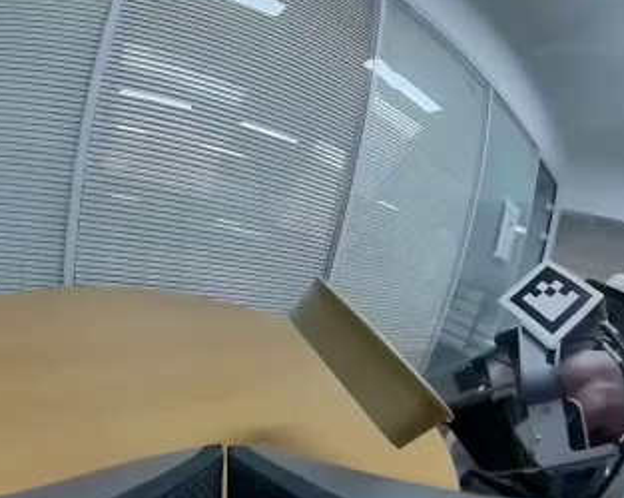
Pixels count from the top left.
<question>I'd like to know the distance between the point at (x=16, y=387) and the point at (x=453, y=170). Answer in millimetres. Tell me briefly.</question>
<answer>Roughly 2362 mm in a straight line.</answer>
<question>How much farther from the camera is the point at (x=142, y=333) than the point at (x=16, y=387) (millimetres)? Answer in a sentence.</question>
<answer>It's 311 mm farther away.</answer>
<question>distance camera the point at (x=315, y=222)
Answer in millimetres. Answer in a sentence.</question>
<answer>I'd say 1453 mm.</answer>
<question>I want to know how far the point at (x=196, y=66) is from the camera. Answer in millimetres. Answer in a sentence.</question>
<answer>It's about 1043 mm away.</answer>
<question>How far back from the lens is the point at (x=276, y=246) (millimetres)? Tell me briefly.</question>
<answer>About 1345 mm from the camera.</answer>
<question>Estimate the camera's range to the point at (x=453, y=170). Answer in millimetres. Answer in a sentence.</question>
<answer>The point at (x=453, y=170) sits about 2055 mm away.</answer>
